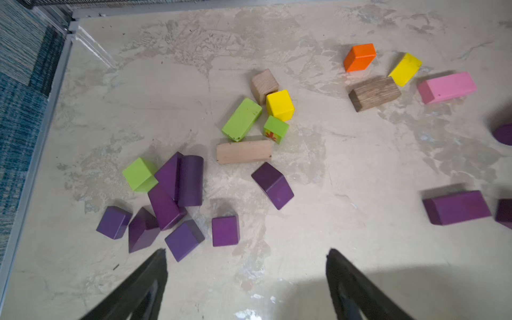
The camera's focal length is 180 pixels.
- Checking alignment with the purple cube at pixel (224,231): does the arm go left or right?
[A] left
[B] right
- A
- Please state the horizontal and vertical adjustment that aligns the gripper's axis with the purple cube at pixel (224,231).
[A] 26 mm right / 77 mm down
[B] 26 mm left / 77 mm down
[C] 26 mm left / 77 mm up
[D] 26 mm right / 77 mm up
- B
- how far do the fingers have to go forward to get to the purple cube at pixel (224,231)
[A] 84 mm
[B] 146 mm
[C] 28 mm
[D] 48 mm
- A
